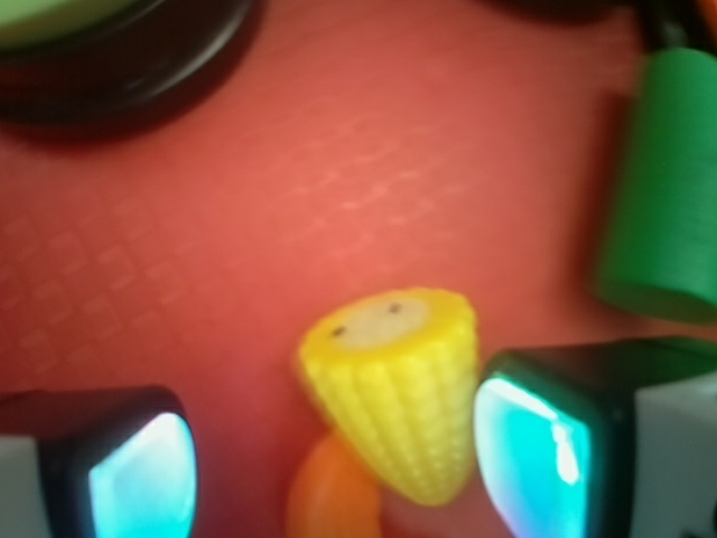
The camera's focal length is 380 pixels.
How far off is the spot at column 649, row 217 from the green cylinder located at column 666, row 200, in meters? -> approximately 0.005 m
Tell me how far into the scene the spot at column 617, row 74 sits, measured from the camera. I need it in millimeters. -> approximately 108 mm
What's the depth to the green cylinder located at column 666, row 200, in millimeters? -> approximately 79 mm
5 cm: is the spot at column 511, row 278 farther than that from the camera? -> yes
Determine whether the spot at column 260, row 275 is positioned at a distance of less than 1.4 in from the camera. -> no
